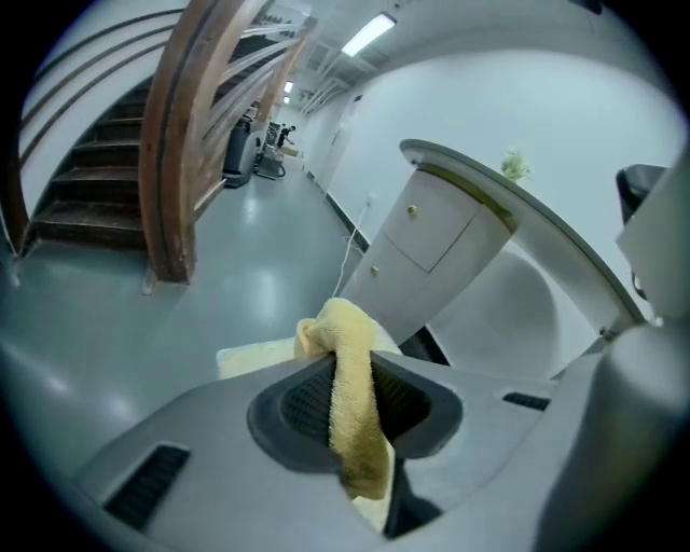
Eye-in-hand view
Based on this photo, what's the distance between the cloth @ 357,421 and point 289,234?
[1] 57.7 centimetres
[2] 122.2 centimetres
2
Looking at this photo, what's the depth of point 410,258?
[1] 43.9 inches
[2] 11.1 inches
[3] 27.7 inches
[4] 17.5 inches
4
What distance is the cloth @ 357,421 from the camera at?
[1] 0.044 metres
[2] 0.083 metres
2
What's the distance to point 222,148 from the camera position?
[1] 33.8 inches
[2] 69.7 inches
1
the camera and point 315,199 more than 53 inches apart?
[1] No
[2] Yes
2
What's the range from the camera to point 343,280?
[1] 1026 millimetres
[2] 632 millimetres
1
